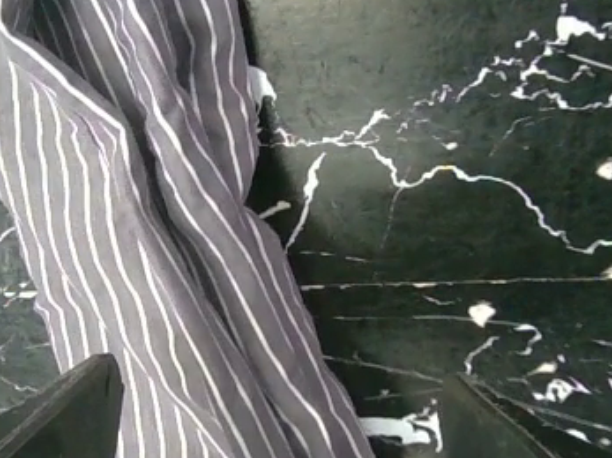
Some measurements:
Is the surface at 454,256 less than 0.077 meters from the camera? no
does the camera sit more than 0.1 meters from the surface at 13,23 yes
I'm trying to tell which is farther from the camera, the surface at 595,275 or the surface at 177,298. The surface at 595,275 is the farther one.
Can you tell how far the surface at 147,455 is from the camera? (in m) The camera is 0.181 meters from the surface at 147,455.
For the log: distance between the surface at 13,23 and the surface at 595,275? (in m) That's roughly 0.155 meters.
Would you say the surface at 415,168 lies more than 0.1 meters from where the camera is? yes
